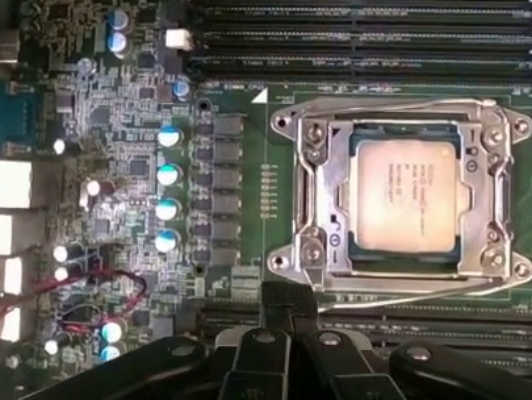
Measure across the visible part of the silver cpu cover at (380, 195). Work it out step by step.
True size ≈ 8.0 cm
Edge pixels: (294, 194), (507, 198)
Apparent size = √((507 − 294)² + (198 − 194)²) = 213 px
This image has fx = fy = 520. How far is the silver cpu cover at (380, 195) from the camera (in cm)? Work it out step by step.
Distance = focal length × true size / apparent size = 520 × 8.0 / 213 = 19.5 cm
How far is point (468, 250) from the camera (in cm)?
19.4
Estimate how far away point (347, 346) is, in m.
0.12
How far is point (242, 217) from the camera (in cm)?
20.6
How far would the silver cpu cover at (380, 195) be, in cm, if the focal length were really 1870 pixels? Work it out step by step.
Distance = focal length × true size / apparent size = 1870 × 8.0 / 213 = 70.2 cm
